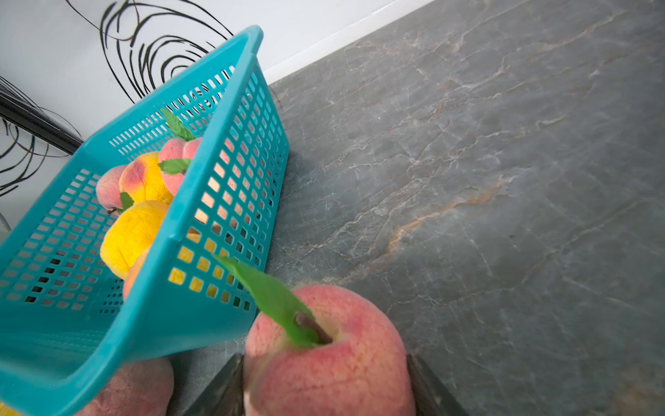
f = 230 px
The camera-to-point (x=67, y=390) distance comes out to 8.2 centimeters.
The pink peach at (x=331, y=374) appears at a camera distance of 7.3 centimeters.
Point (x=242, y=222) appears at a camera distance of 17.1 centimeters.
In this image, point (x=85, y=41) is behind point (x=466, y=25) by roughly 19.1 centimeters.
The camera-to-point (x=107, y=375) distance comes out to 8.0 centimeters.
